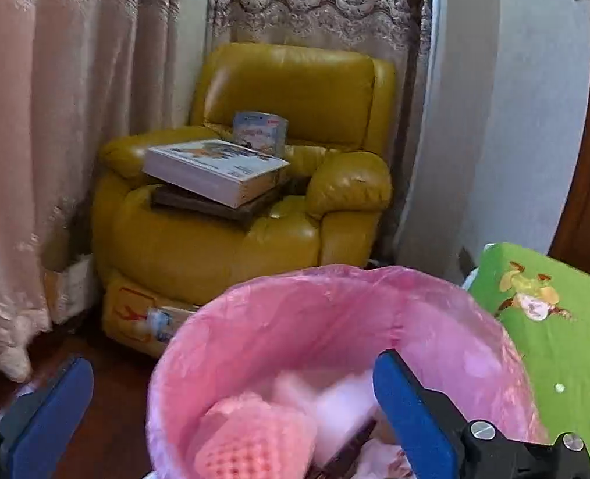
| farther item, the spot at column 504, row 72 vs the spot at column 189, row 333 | the spot at column 504, row 72 |
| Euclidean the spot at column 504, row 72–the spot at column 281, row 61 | 91.6 centimetres |
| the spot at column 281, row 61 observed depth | 135.6 centimetres |
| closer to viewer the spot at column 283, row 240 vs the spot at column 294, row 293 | the spot at column 294, row 293 |
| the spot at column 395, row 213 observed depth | 174.7 centimetres |
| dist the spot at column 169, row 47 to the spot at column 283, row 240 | 95.1 centimetres |
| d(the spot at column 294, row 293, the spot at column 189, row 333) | 9.7 centimetres |
